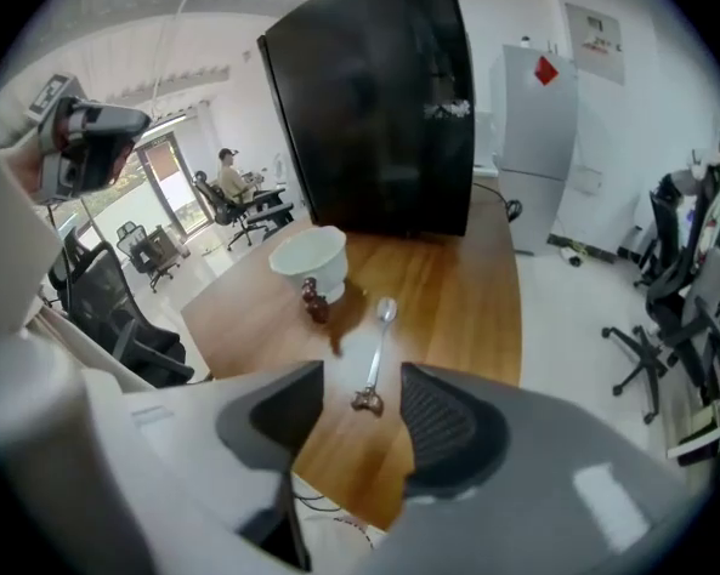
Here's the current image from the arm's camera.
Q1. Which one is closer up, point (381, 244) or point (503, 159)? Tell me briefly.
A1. Should be point (381, 244).

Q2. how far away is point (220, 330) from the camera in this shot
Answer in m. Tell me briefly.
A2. Roughly 0.267 m.

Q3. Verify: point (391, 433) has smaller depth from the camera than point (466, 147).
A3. yes

